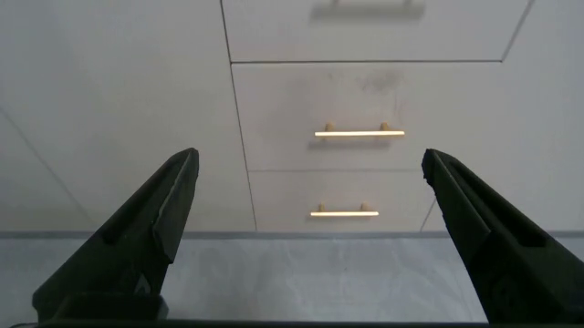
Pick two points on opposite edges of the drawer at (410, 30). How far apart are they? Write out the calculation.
True size ≈ 38.0 cm
Edges: (227, 30), (514, 30)
Size in pixels = 514 - 227 = 287 px
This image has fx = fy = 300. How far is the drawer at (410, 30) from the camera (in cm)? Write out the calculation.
Depth = focal length · true size / size in pixels = 300 · 38.0 / 287 = 39.7 cm
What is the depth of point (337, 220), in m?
0.74
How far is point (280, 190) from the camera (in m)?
0.64
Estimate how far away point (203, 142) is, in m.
0.54
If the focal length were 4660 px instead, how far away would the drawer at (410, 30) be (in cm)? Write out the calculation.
Depth = focal length · true size / size in pixels = 4660 · 38.0 / 287 = 617.0 cm
